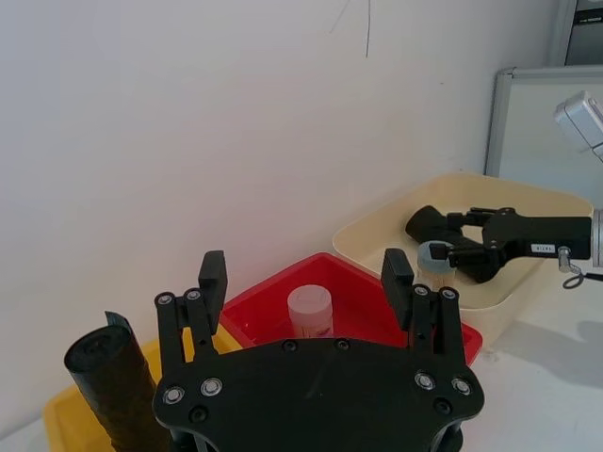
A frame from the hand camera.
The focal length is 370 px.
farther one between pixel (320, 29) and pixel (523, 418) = pixel (320, 29)
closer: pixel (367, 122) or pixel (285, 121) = pixel (285, 121)
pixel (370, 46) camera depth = 57.5 centimeters
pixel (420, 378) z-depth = 10.4 centimeters
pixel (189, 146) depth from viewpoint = 44.1 centimeters
